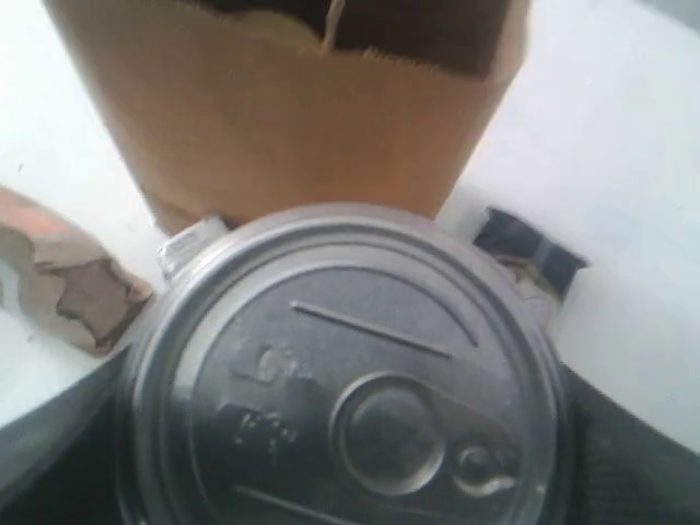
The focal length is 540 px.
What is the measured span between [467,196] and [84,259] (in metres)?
0.31

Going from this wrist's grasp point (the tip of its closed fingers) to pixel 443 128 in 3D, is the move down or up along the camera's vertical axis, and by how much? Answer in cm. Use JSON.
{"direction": "up", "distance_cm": 8.2}

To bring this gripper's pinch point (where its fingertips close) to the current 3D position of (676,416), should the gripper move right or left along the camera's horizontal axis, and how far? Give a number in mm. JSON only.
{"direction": "right", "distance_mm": 246}

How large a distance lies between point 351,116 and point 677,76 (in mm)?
480

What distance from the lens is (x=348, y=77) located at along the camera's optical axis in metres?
0.22

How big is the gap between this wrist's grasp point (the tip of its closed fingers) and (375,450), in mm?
43

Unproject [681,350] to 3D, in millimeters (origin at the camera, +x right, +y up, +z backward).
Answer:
(263, -87, -429)

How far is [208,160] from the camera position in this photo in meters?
0.31

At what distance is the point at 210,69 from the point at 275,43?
38 millimetres

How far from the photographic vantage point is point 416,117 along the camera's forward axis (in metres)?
0.23

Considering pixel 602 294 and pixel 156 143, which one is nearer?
pixel 156 143

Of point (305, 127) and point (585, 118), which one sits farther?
point (585, 118)

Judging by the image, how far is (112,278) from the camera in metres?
0.35

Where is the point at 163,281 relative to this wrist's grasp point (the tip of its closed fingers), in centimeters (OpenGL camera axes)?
(-15.1, -0.2, -32.4)

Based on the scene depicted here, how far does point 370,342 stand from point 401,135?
176mm

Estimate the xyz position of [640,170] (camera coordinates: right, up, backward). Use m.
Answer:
(0.271, 0.065, -0.505)

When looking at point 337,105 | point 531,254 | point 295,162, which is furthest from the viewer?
point 531,254

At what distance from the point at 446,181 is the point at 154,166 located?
0.587 feet

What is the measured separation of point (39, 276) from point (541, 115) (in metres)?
0.45

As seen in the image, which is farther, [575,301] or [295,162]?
[575,301]

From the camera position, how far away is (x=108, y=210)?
474 mm

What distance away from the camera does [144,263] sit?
0.45 meters

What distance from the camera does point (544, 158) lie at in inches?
19.90

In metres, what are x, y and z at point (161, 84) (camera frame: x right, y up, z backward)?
(-0.085, 0.071, -0.248)

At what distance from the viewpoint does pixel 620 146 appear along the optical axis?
51.6cm

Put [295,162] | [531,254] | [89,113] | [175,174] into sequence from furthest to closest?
[89,113] → [531,254] → [175,174] → [295,162]

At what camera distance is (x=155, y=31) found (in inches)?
8.36
